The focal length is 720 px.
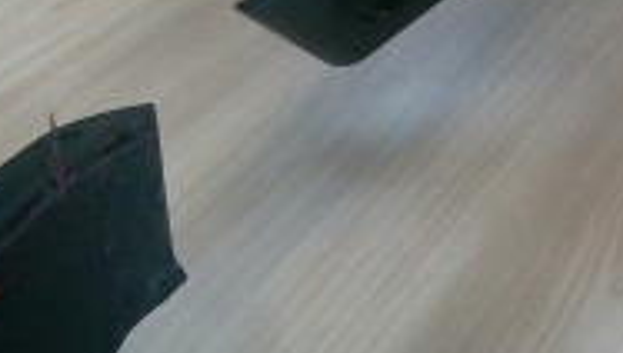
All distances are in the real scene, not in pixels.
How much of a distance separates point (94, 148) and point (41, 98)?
0.207 meters

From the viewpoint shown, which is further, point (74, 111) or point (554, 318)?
point (74, 111)

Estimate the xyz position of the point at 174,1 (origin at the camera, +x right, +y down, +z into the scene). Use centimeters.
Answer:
(-5.1, -6.8, 28.5)

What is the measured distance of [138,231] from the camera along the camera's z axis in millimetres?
86

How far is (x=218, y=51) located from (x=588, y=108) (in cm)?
13.6

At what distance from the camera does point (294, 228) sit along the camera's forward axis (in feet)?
0.781

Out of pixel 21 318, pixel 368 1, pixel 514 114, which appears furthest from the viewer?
pixel 514 114

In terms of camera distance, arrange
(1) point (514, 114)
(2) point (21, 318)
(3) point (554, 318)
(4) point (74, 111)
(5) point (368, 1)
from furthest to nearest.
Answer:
(4) point (74, 111) → (1) point (514, 114) → (3) point (554, 318) → (5) point (368, 1) → (2) point (21, 318)

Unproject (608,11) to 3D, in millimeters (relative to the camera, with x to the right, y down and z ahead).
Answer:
(114, -63, 259)

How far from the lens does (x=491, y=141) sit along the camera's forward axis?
24.2 cm

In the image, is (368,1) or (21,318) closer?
(21,318)

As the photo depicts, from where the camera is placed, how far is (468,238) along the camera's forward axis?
0.229 m

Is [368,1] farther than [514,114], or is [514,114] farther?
[514,114]

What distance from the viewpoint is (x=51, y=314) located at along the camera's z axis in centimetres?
7.4

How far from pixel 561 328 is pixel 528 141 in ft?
0.210

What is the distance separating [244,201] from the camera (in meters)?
0.244

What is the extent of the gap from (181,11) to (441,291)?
0.145 metres

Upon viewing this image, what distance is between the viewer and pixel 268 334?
8.85 inches

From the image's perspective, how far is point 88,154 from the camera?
79 mm

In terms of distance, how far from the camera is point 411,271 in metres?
0.227

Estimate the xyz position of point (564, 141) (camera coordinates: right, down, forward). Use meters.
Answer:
(0.087, -0.012, 0.238)

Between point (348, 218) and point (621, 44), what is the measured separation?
0.121 meters

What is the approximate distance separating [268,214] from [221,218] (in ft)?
0.049
